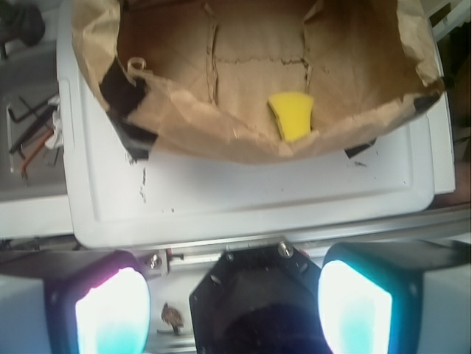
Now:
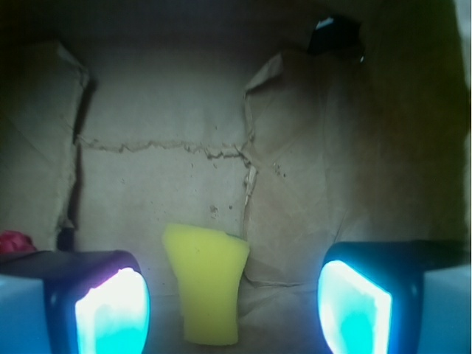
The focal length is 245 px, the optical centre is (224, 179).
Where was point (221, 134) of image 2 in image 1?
[290, 50]
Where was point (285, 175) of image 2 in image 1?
[328, 71]
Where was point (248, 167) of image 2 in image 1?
[306, 67]
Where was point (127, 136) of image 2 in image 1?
[238, 54]
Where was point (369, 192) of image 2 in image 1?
[378, 74]
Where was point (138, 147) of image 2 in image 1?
[245, 59]
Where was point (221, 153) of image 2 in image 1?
[291, 60]
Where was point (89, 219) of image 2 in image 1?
[222, 99]
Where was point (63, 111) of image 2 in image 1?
[203, 42]
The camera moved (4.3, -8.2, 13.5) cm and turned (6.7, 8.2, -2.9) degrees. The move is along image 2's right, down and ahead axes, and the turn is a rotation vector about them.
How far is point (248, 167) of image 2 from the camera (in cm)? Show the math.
Match in image 1: (306, 67)
Lens distortion: small
Without the rotation = (306, 67) rotated by (-6.7, -8.2, 2.9) degrees = (270, 106)
Shift in y = 106 - 167 = -61 px
Pixels from centre = 106 - 179 = -73 px
Depth = (focal length * move down - pixels from centre * move ahead) / shift = (245 * (-8.2) - (-73) * 13.5) / (-61) = (-2009 - (-985.5)) / (-61) = -1023.5 / (-61) = 16.8 cm
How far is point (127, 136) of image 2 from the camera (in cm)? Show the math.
Match in image 1: (238, 54)
Lens distortion: small
Without the rotation = (238, 54) rotated by (-6.7, -8.2, 2.9) degrees = (208, 88)
Shift in x = 208 - 127 = 81 px
Pixels from centre = 208 - 224 = -16 px
Depth = (focal length * move right - pixels from centre * move ahead) / shift = (245 * 4.3 - (-16) * 13.5) / 81 = (1053.5 - (-216)) / 81 = 1269.5 / 81 = 15.7 cm
